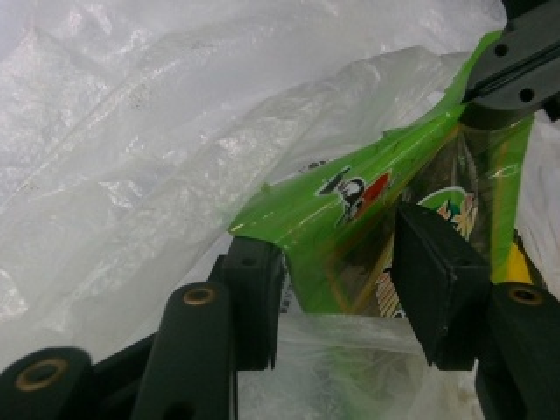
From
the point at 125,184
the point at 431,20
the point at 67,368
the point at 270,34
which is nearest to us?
the point at 67,368

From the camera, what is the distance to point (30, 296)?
14.7 cm

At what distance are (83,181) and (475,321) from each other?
0.160 metres

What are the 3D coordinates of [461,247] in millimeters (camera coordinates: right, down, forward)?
(36, 7, 73)

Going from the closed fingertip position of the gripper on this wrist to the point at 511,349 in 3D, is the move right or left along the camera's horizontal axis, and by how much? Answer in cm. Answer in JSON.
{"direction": "right", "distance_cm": 1.9}

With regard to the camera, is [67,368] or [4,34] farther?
[4,34]

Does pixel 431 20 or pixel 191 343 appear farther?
pixel 431 20

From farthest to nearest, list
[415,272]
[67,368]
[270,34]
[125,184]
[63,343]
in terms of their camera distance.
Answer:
[270,34] → [125,184] → [63,343] → [415,272] → [67,368]

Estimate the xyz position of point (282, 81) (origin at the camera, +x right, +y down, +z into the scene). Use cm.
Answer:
(0.2, -7.8, 22.9)

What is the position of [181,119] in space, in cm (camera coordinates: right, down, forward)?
(-5.0, -4.6, 19.6)

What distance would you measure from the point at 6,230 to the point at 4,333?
39mm

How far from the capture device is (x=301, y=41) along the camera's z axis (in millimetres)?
249

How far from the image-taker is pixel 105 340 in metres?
0.151

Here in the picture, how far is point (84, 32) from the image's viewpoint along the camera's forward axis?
193 millimetres

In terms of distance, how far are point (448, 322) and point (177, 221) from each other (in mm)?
130

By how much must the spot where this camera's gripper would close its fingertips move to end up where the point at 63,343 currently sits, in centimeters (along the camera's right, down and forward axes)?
(-9.7, 4.4, 3.3)

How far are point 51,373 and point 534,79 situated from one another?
11.6cm

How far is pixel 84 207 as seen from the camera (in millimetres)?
164

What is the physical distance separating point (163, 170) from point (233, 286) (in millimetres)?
122

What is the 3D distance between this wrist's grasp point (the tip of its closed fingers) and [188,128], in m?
0.115

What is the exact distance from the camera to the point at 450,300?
0.220ft

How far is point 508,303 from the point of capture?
6.3cm

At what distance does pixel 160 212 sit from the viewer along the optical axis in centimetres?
17.2

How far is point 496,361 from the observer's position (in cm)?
6.3

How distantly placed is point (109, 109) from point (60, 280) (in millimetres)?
82

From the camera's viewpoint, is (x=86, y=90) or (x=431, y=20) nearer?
(x=86, y=90)

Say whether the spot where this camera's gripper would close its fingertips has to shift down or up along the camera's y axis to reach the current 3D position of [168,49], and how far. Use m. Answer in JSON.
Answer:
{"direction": "up", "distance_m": 0.094}
